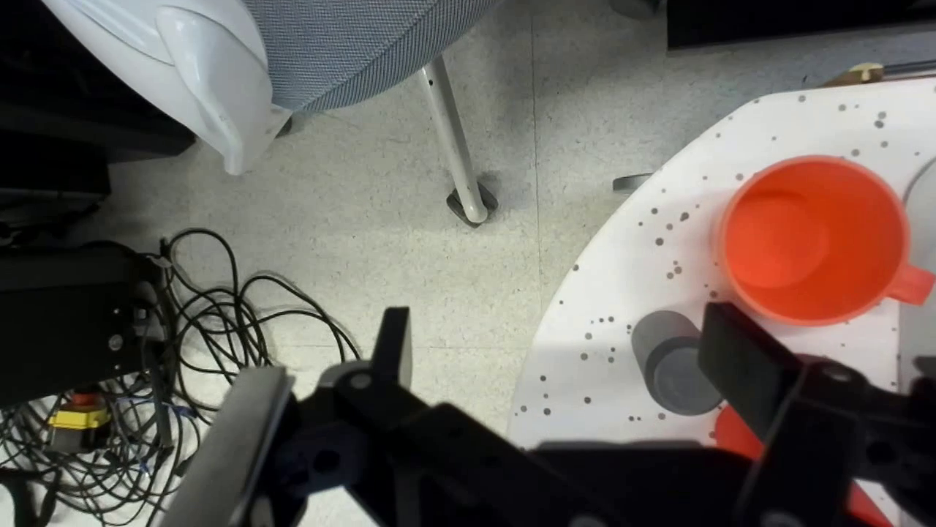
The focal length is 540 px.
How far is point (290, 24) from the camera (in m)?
0.37
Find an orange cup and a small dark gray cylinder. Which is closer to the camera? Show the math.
Orange cup: pixel (812, 241), depth ≈ 20.7 cm
Small dark gray cylinder: pixel (673, 366), depth ≈ 17.7 cm
Depths: 17.7 < 20.7
Closer: small dark gray cylinder
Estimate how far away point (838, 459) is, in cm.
8.7
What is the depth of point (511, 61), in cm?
77.9
